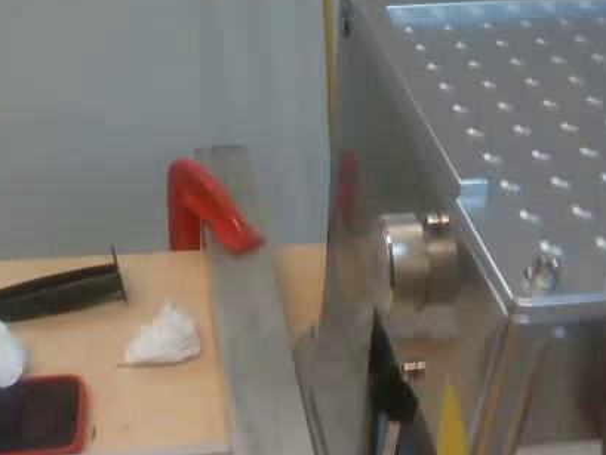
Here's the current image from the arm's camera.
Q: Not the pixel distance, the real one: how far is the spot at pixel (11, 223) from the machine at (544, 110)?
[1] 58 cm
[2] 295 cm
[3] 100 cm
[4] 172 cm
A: 3
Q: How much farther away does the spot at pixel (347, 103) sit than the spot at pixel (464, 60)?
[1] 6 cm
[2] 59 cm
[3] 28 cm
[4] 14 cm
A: 1
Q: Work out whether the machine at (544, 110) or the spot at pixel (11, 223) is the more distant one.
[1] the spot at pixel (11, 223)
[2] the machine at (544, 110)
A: 1
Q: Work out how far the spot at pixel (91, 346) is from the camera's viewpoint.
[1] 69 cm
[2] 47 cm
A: 1
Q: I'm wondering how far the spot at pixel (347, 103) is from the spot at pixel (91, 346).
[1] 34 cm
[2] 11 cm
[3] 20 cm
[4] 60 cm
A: 1
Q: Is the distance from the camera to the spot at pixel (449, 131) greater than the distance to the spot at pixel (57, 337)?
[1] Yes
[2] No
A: 2
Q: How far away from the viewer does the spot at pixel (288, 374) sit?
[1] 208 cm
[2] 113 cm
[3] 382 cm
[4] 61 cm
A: 4
